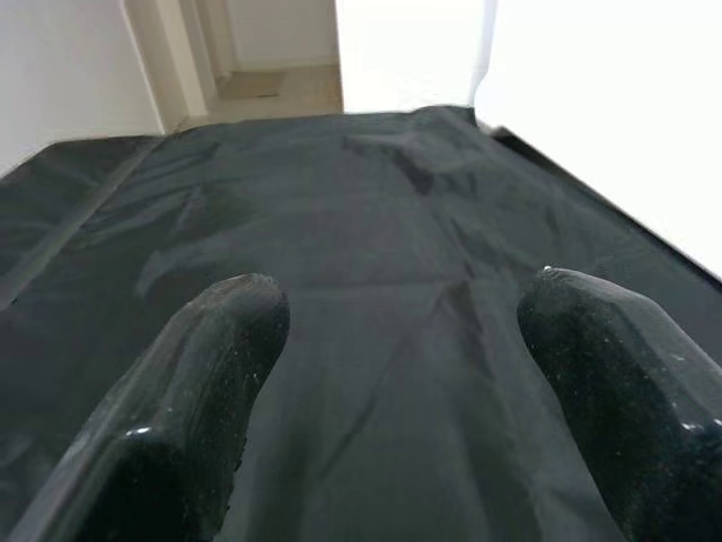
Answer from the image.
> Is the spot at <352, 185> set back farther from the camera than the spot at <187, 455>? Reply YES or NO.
YES
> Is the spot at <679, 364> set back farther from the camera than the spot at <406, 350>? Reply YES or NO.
NO
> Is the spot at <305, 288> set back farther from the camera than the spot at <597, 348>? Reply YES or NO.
YES
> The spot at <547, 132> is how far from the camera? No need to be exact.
338 mm
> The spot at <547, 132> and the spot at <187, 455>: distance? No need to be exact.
343 mm
